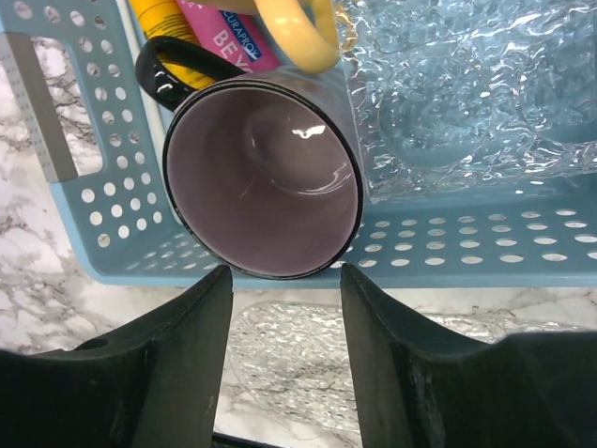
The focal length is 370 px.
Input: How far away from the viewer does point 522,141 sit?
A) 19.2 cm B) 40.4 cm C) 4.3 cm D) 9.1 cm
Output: A) 19.2 cm
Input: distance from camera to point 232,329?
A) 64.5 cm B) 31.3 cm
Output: B) 31.3 cm
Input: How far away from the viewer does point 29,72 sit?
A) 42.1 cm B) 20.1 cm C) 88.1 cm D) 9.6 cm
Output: B) 20.1 cm
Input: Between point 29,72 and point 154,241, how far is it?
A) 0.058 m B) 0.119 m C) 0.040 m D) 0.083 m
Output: B) 0.119 m
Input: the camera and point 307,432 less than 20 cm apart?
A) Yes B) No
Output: B) No
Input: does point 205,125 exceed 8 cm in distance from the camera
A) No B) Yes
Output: B) Yes
